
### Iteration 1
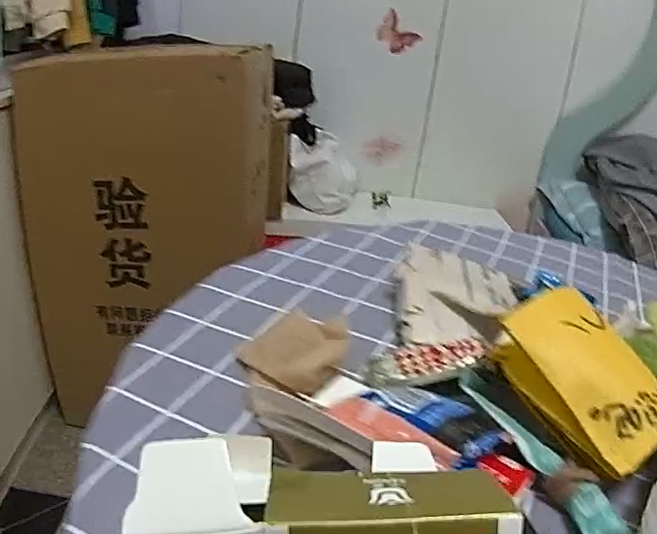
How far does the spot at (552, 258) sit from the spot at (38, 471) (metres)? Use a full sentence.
The Euclidean distance from the spot at (38, 471) to the spot at (552, 258) measures 1.108 meters.
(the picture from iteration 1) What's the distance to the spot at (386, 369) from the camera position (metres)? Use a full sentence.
The range from the camera to the spot at (386, 369) is 0.274 meters.

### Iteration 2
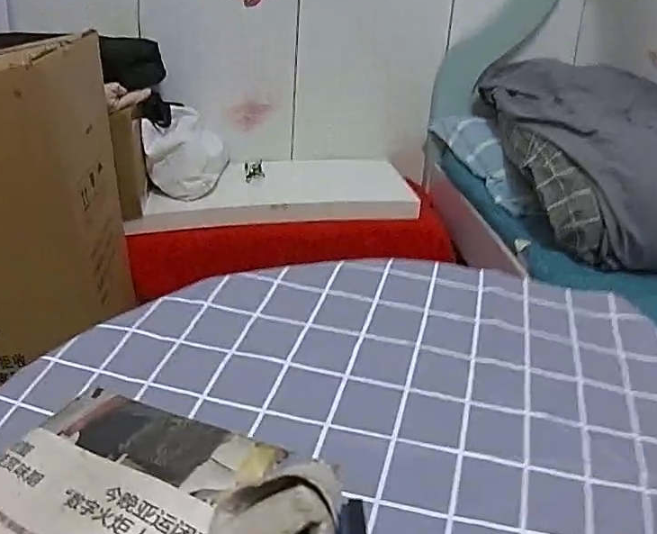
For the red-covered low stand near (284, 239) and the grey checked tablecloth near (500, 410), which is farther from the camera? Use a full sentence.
Checking the red-covered low stand near (284, 239) against the grey checked tablecloth near (500, 410), the farther from the camera turns out to be the red-covered low stand.
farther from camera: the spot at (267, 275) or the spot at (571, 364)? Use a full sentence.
Of the spot at (267, 275) and the spot at (571, 364), the one sitting further away is the spot at (267, 275).
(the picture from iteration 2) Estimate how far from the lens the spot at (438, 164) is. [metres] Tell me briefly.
The spot at (438, 164) sits 1.486 meters from the camera.
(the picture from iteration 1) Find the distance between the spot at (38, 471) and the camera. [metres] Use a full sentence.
Looking through the camera, the spot at (38, 471) is about 1.043 meters away.
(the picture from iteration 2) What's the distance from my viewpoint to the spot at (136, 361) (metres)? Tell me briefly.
The depth at the spot at (136, 361) is 0.302 meters.
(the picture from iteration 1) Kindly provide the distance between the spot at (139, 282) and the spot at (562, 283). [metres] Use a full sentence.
A straight line from the spot at (139, 282) to the spot at (562, 283) would be 0.811 meters long.
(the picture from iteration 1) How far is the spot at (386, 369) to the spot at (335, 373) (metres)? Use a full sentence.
The direct distance between the spot at (386, 369) and the spot at (335, 373) works out to 0.028 meters.
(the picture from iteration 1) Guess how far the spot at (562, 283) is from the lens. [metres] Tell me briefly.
The depth at the spot at (562, 283) is 0.440 meters.
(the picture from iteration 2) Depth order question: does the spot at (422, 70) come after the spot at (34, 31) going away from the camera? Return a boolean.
True
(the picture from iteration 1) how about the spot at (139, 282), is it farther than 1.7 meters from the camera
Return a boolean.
False
